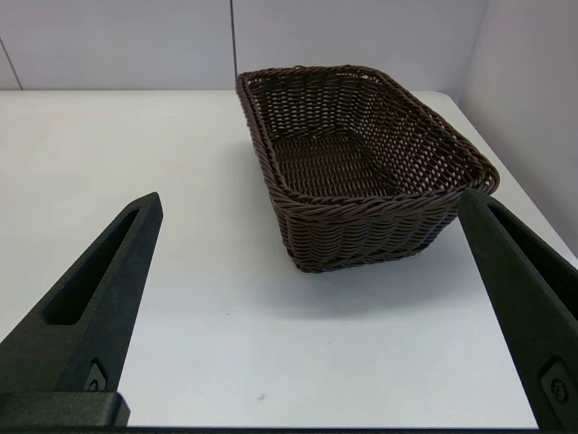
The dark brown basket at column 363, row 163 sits 19.0 in from the camera.
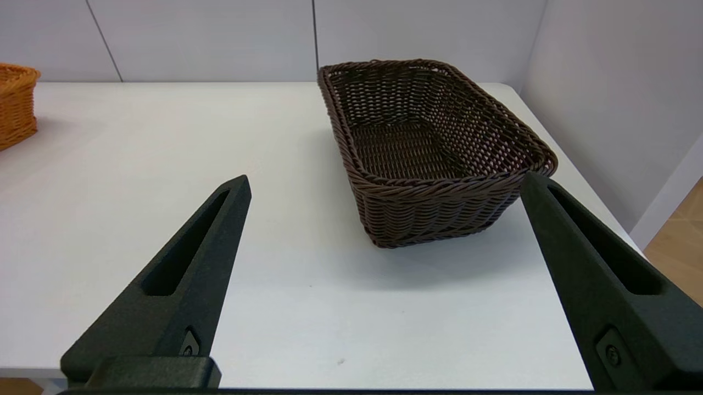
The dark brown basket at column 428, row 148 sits 18.8 in from the camera.
